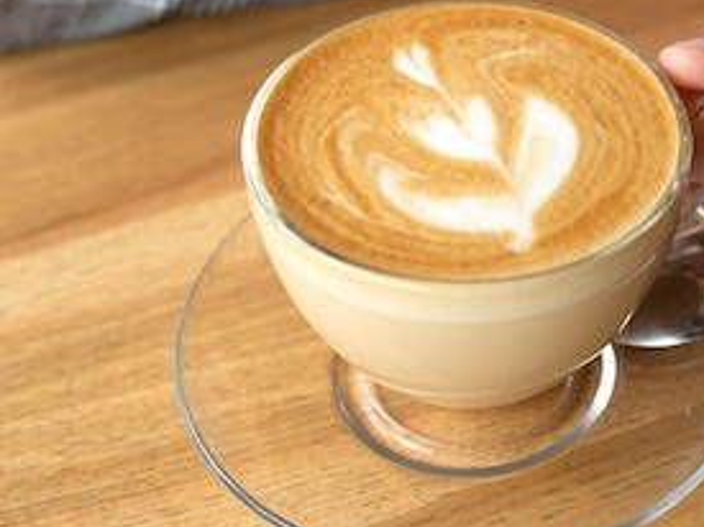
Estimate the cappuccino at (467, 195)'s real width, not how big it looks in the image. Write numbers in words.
Four inches
